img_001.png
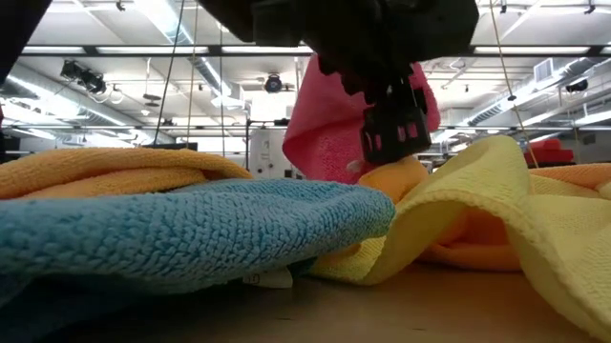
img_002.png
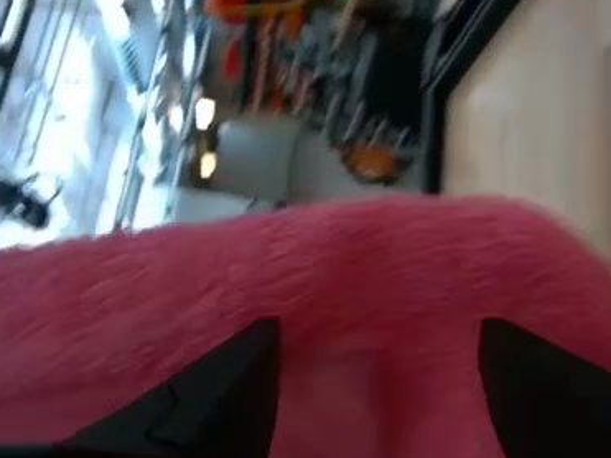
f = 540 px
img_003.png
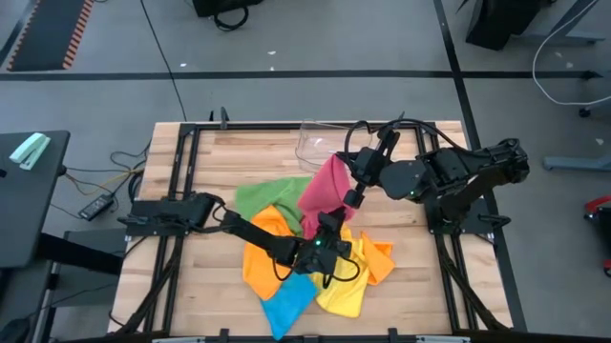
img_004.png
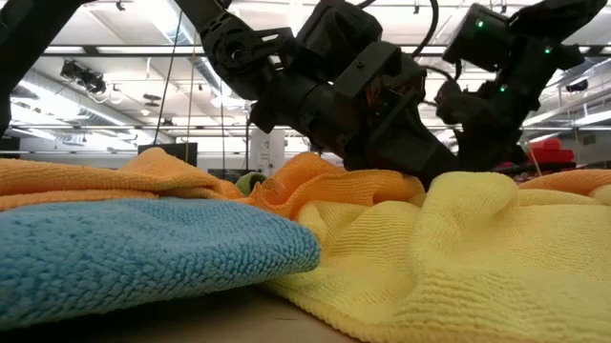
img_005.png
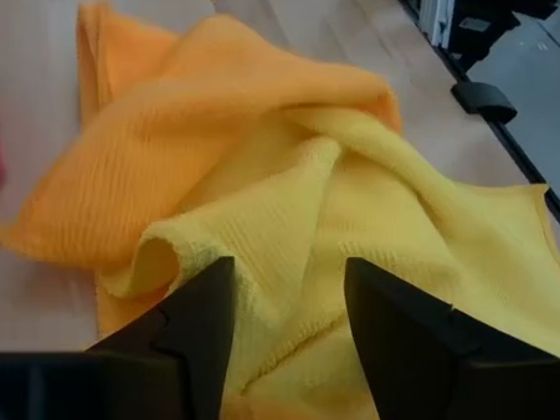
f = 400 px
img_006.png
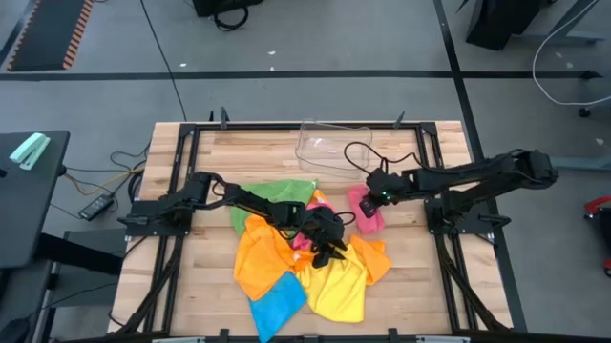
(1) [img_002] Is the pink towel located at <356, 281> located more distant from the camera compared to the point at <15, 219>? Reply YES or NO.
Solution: NO.
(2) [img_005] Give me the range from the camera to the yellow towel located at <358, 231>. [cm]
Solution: That's 14 centimeters.
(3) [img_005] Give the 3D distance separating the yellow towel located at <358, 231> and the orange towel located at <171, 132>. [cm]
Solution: Close to 7 centimeters.
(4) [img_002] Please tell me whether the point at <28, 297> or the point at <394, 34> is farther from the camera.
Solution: The farther one is the point at <394, 34>.
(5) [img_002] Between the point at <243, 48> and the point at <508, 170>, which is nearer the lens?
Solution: It looks like the point at <508, 170> is nearer.
